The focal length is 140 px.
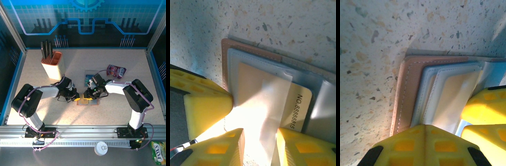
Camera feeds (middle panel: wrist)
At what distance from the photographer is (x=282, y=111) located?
83mm

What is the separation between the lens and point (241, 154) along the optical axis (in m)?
0.078

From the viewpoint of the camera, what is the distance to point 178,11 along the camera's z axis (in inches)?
6.29

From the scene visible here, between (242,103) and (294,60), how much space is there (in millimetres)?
58

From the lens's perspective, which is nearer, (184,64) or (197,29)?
(197,29)

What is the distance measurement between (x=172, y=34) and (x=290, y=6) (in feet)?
0.611

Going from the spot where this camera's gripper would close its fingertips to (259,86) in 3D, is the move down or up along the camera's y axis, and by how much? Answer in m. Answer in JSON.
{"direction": "up", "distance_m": 0.033}

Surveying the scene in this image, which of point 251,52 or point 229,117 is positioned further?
point 229,117

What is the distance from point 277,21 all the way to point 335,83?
45 millimetres

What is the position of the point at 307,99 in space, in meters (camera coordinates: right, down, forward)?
(0.029, 0.008, 0.069)

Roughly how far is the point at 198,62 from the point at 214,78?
36 mm

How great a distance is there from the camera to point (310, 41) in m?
0.067

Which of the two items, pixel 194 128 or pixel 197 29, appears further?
pixel 197 29

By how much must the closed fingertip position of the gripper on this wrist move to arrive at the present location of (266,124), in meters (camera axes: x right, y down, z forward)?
(0.004, -0.005, 0.006)

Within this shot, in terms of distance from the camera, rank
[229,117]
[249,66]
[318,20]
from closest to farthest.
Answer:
[318,20], [249,66], [229,117]

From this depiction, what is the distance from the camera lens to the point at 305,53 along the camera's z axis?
71 millimetres

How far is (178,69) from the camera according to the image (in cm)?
12.5

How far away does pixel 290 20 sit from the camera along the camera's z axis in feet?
0.232

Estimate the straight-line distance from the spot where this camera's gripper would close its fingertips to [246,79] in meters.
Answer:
0.040

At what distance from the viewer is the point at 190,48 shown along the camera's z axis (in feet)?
0.552

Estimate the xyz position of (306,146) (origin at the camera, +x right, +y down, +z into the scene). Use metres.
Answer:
(0.028, 0.033, 0.069)

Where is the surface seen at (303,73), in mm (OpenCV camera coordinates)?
(26, -5, 68)

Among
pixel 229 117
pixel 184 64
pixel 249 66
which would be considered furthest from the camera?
pixel 184 64

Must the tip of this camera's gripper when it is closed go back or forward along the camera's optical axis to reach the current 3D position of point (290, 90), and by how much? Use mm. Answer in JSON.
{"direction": "back", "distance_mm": 17}

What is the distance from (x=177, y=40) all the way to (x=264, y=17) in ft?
0.512

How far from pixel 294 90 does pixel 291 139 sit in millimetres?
26

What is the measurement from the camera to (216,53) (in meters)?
0.132
